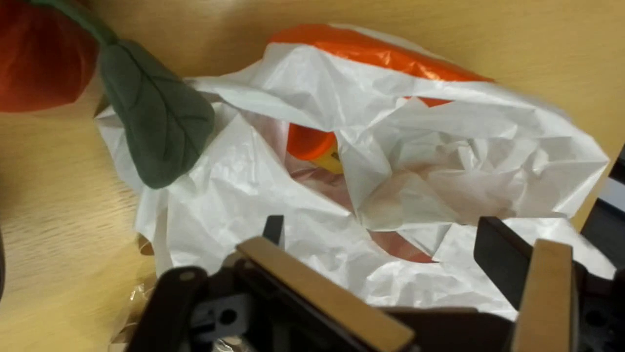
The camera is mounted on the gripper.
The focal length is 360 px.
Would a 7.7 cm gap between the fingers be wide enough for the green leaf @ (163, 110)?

Yep

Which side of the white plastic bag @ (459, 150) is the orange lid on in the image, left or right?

left

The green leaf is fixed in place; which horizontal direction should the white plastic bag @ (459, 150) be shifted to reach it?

left

